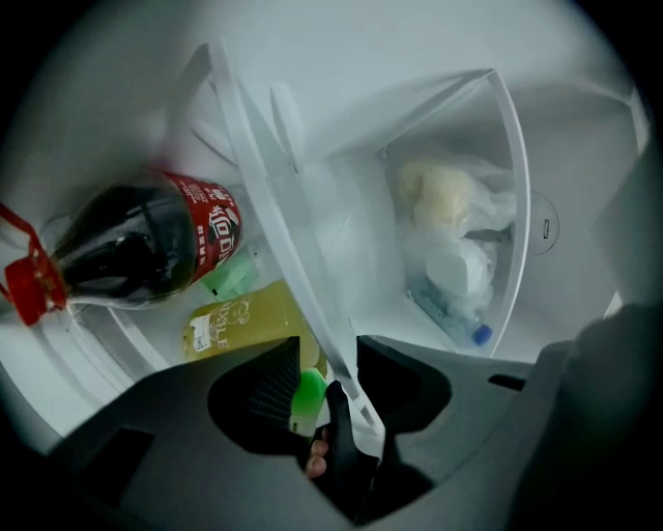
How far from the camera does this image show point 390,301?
0.426 metres

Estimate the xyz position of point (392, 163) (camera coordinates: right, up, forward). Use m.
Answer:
(0.126, 0.208, 0.283)

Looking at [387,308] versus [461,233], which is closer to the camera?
[461,233]

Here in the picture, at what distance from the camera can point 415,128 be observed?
18.5 cm

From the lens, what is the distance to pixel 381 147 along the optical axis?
0.919 feet

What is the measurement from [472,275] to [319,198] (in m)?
0.311

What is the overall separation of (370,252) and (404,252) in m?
0.090

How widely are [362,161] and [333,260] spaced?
0.232 metres

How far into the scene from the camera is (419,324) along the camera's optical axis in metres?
0.336

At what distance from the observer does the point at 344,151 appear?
0.881 ft

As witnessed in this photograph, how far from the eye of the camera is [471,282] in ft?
0.635

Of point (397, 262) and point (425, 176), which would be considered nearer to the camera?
point (425, 176)

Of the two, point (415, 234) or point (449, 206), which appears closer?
point (449, 206)

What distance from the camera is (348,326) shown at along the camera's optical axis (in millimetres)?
399

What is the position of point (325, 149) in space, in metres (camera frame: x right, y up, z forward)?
(-0.010, 0.193, 0.234)

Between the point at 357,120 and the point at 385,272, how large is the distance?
13.17 inches

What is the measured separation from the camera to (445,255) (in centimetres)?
23.4

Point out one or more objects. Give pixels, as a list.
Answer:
- cola bottle (144, 244)
